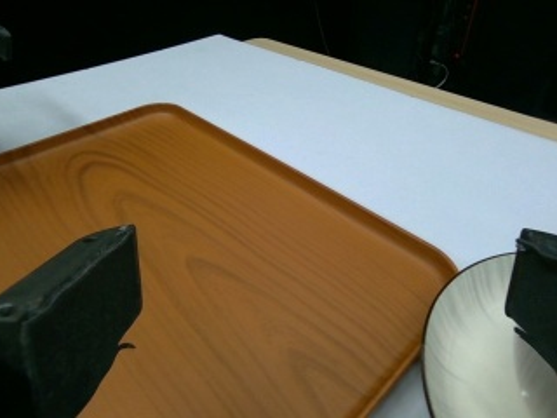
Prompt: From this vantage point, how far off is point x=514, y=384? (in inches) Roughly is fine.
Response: That's 7 in.

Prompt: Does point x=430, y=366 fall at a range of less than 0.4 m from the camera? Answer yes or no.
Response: yes

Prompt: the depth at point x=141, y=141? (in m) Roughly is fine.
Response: 0.39 m, roughly.

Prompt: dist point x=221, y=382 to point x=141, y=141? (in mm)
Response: approx 277 mm

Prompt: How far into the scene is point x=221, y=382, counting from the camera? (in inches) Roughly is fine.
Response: 8 in from the camera.

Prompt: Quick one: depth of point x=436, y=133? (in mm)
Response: About 398 mm.

